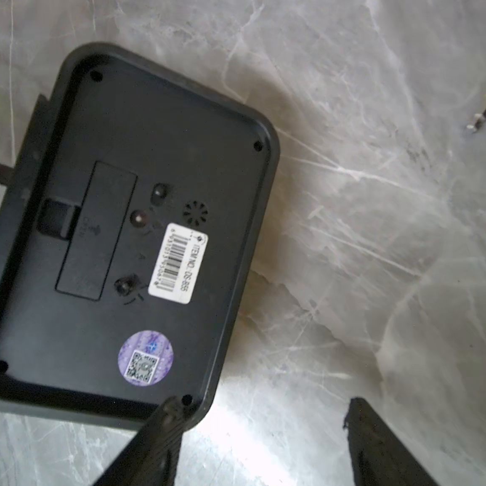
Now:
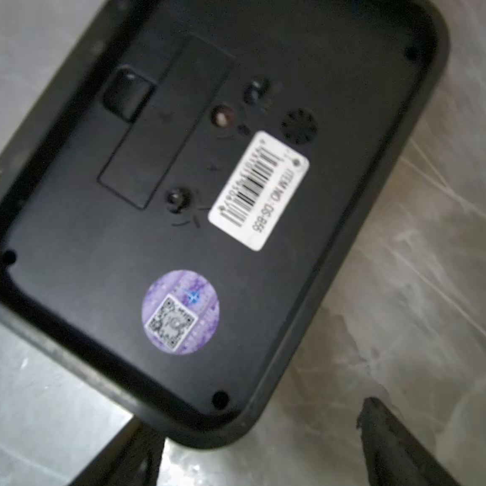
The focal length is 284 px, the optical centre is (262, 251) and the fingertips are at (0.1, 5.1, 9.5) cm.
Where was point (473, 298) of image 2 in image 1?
[379, 240]
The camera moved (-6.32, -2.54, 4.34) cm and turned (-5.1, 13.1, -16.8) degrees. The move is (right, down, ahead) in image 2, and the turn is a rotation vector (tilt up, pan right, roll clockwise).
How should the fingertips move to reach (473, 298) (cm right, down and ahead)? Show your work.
In image 1: (379, 240)
Lens distortion: small
Without the rotation = (379, 240) rotated by (5.1, -13.1, 16.8) degrees = (311, 239)
Shift in x = 311 − 473 = -162 px
Pixels from centre = 311 − 262 = 49 px
Depth = (focal length × move right − pixels from centre × move ahead) ÷ shift = (284 × (-6.32) − 49 × 4.34) ÷ (-162) = (-1794.88 − 212.66) ÷ (-162) = -2007.54 ÷ (-162) = 12.4 cm
Right of the camera ≈ 9.3 cm
Down from the camera ≈ 1.9 cm
Offset = (right, down, depth) − fingertips = (9.3, 1.9, 12.4) − (0.1, 5.1, 9.5) = (9.2, -3.2, 2.9) cm
Between the fingers? no
